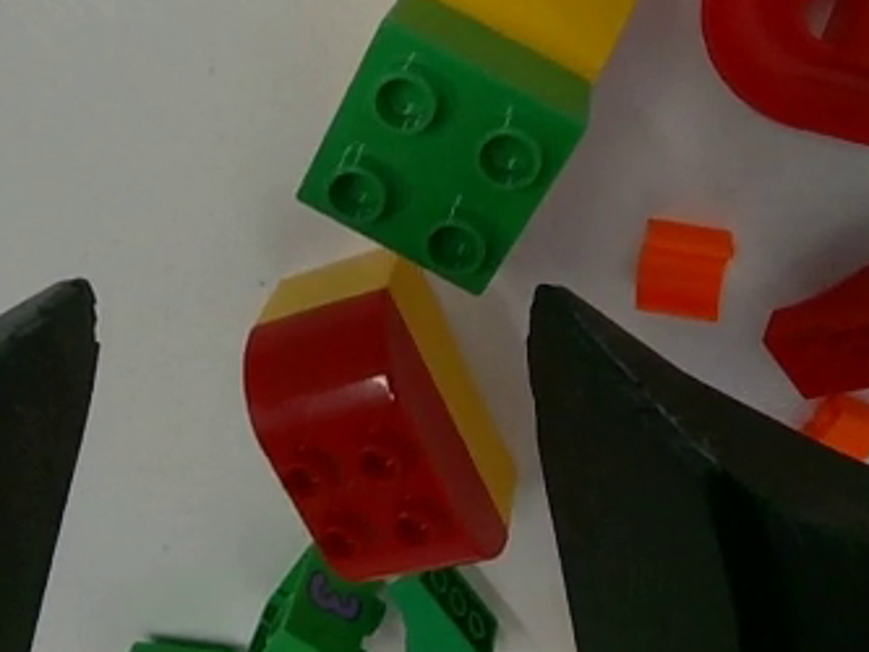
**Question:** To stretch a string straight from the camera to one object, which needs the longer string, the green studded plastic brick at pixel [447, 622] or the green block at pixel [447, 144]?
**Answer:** the green studded plastic brick

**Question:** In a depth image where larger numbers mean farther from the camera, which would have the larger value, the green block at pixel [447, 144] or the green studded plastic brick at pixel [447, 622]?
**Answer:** the green studded plastic brick

